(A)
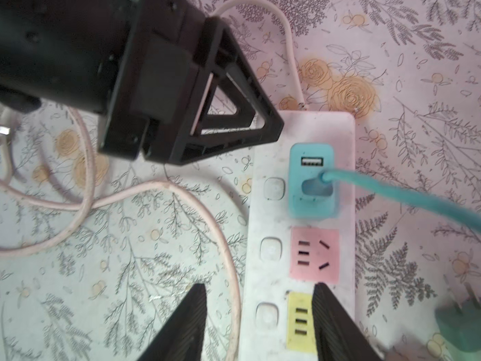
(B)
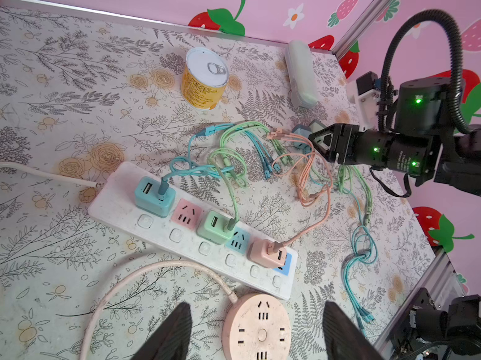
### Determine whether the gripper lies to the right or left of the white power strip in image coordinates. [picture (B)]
right

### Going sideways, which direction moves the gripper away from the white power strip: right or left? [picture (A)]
left

